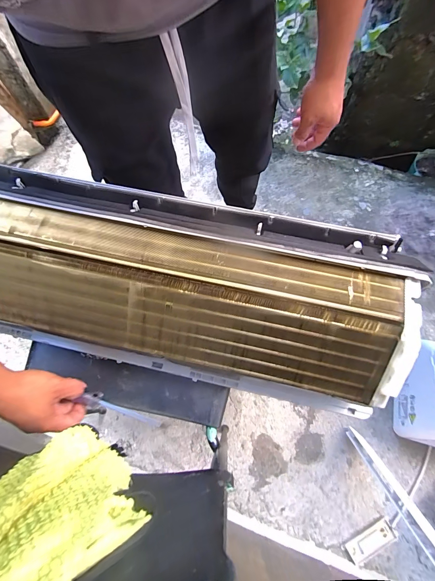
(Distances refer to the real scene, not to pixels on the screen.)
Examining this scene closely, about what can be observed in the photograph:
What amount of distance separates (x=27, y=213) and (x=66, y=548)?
0.424 meters

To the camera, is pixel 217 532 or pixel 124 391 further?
pixel 124 391

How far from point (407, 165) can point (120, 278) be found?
1549 mm

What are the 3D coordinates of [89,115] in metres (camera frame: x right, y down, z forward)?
(-0.214, -0.291, 0.479)

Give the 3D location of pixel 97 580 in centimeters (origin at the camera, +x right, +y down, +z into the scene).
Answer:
(-7.9, 19.0, 18.8)

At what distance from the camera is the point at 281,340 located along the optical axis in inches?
15.80

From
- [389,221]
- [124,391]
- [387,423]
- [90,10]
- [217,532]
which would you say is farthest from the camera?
[389,221]

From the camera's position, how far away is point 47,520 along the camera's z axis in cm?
20.4

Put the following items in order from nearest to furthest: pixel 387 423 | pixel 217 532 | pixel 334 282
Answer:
pixel 217 532, pixel 334 282, pixel 387 423

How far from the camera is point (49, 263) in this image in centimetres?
42.0

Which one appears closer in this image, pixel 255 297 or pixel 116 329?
pixel 255 297

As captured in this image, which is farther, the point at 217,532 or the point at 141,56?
the point at 141,56

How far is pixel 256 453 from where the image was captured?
2.895 feet

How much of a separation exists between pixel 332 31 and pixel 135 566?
62.6 cm

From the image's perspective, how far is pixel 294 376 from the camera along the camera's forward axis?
0.417 metres

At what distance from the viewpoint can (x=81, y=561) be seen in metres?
0.191

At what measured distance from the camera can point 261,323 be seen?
39.9 cm

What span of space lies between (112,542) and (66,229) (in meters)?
0.378

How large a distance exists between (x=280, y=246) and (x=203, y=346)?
0.183 metres

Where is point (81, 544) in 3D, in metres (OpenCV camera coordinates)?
(-0.092, 0.172, 0.195)

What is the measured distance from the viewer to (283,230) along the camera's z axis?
1.417ft

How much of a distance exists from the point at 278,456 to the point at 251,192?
823 millimetres

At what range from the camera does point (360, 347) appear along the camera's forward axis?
1.266 feet
